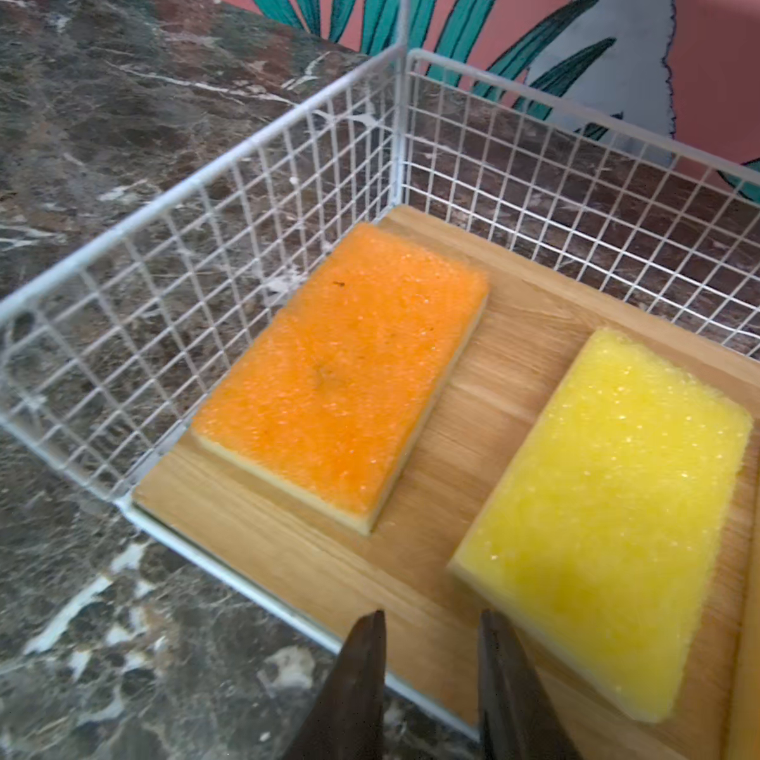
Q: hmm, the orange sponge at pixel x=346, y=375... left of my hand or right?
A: Left
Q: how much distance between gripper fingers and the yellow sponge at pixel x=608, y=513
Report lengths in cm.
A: Approximately 8 centimeters
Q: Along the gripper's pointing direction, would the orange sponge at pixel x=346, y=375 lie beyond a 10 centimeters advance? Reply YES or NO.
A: NO
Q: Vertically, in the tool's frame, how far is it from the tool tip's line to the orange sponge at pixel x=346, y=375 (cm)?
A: Up: 2 centimeters
